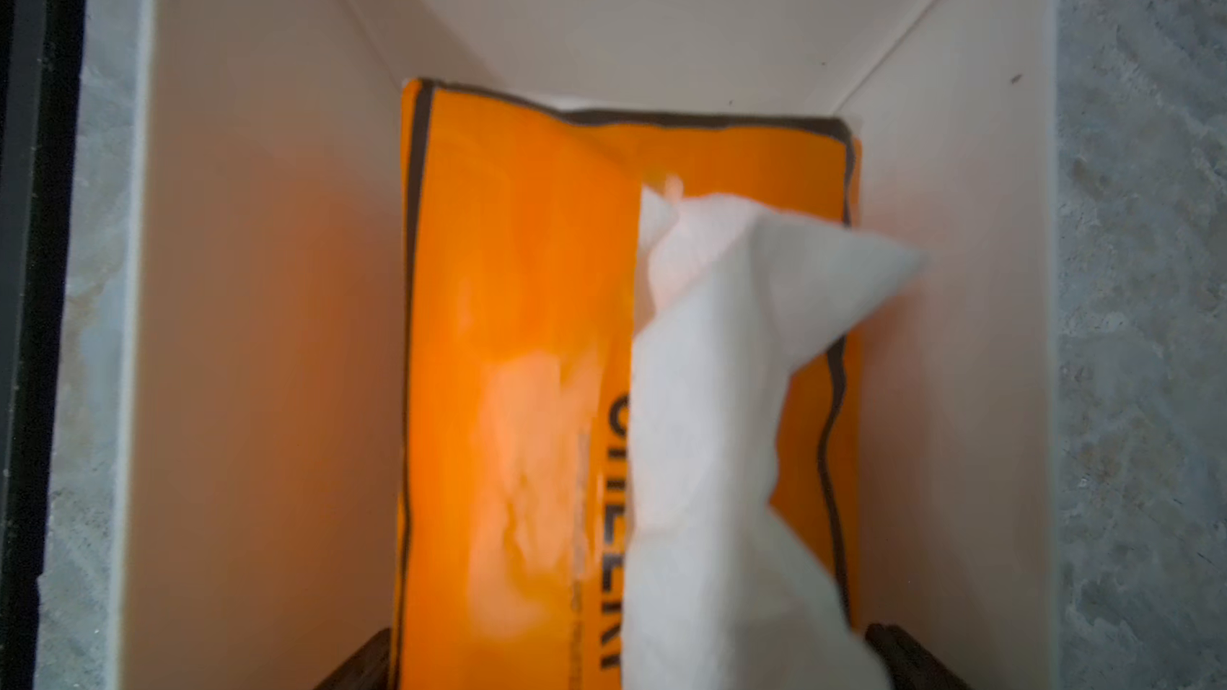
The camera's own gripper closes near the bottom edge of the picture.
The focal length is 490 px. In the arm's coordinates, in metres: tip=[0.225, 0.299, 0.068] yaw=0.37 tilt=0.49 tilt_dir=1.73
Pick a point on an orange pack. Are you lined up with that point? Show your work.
Orange pack: at (511, 400)
Where the gripper would land: (634, 654)
Error right in the picture ≈ -0.021 m
Error up in the picture ≈ 0.047 m
Picture right, in the arm's axes = (cos(yaw), sin(yaw)) = (cos(0.37), sin(0.37)) = (0.932, 0.362)
Picture up, in the arm's axes = (-sin(yaw), cos(yaw)) = (-0.362, 0.932)
Move = error right * picture right + error up * picture up = -0.021 * (0.932, 0.362) + 0.047 * (-0.362, 0.932) = (-0.037, 0.036) m
Goal = tip + move = (0.225, 0.299) + (-0.037, 0.036) = (0.188, 0.335) m
Length of the move = sqrt((-0.037)^2 + 0.036^2) = 0.052 m
Lined up (within 0.02 m)? 0.052 >= 0.02, so no
